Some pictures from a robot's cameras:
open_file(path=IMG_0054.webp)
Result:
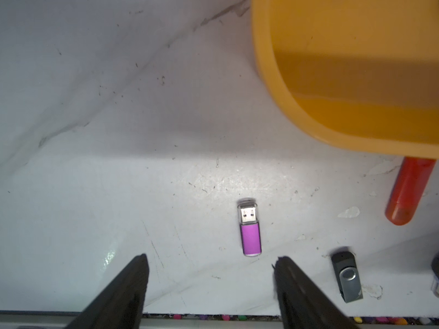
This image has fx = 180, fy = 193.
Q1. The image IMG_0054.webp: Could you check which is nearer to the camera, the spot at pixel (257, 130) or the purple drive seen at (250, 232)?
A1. spot at pixel (257, 130)

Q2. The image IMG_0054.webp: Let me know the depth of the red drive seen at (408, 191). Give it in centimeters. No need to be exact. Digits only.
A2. 15

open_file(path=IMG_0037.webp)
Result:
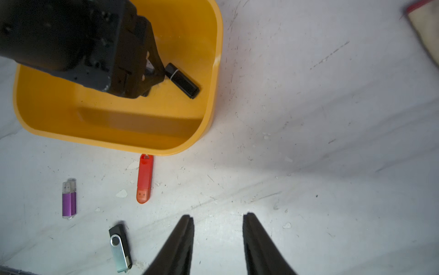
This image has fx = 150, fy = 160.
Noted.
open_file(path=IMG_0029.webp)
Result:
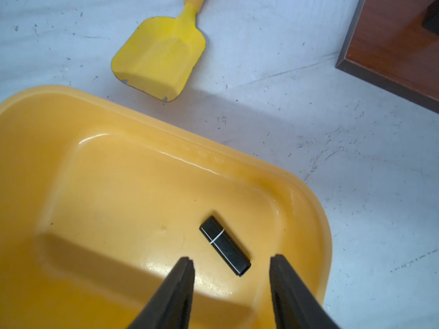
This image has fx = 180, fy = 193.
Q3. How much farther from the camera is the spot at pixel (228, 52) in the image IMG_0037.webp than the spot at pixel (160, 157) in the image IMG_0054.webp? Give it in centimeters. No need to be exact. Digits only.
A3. 7

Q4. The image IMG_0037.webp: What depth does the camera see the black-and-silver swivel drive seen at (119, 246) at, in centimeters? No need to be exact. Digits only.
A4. 21

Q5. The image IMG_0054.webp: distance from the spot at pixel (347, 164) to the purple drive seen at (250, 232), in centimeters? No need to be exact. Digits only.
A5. 9

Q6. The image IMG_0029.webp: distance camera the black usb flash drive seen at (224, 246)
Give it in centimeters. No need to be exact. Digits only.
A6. 17

